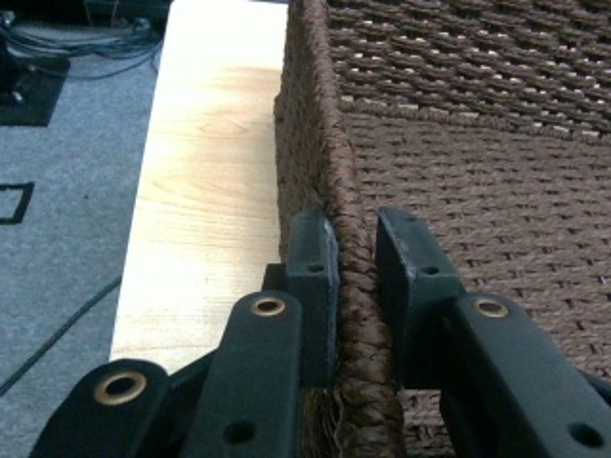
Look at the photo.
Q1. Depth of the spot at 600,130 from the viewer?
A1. Approximately 0.306 metres.

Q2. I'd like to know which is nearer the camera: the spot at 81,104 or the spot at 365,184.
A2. The spot at 365,184.

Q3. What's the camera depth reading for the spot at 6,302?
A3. Approximately 0.810 metres.

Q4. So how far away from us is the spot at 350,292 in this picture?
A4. Approximately 0.088 metres.

